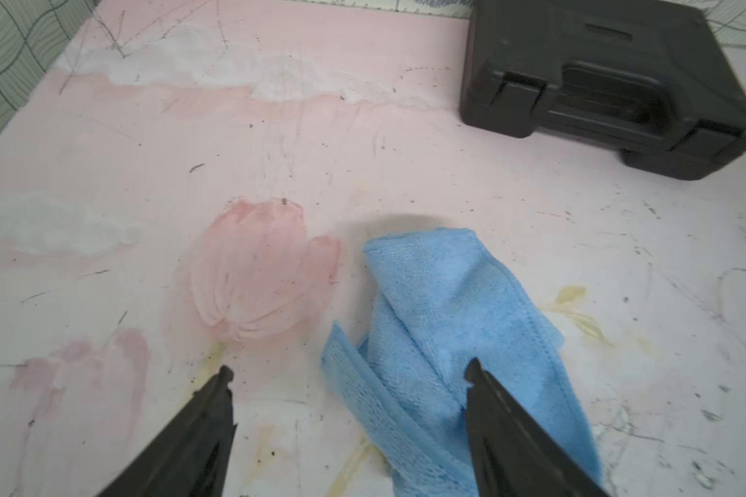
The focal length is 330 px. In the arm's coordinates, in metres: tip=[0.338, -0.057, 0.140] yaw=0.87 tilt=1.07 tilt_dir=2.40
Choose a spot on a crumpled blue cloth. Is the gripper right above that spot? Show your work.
Crumpled blue cloth: pixel (445, 326)
Spot straight below the gripper: (336, 419)
Gap right in the image ≈ 0.060 m
Gap up in the image ≈ 0.040 m
Image right, in the arm's axes = (cos(yaw), sin(yaw)) = (cos(0.87), sin(0.87)) = (0.645, 0.764)
Image up, in the arm's axes = (-sin(yaw), cos(yaw)) = (-0.764, 0.645)
Move = gap right · image right + gap up · image up = 0.060 · (0.645, 0.764) + 0.040 · (-0.764, 0.645) = (0.008, 0.072) m
New position = tip + move = (0.338, -0.057) + (0.008, 0.072) = (0.346, 0.015) m
Distance to move = √(0.008² + 0.072²) = 0.072 m
Lined up (within 0.02 m)? 0.072 ≥ 0.02, so no
